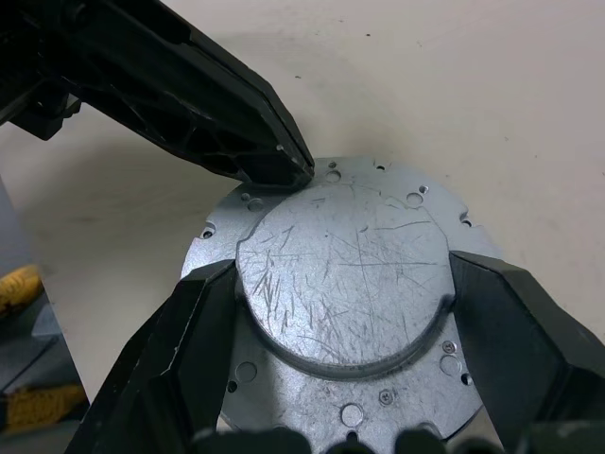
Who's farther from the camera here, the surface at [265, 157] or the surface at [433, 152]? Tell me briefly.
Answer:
Farther: the surface at [433, 152]
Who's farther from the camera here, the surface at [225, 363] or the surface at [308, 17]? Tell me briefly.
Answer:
Farther: the surface at [308, 17]
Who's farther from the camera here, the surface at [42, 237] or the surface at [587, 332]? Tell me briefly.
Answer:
Farther: the surface at [42, 237]
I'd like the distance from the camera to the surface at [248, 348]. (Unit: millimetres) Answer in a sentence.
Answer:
I'd estimate 91 millimeters.
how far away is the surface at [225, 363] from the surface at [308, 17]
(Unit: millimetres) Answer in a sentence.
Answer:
My estimate is 206 millimeters.
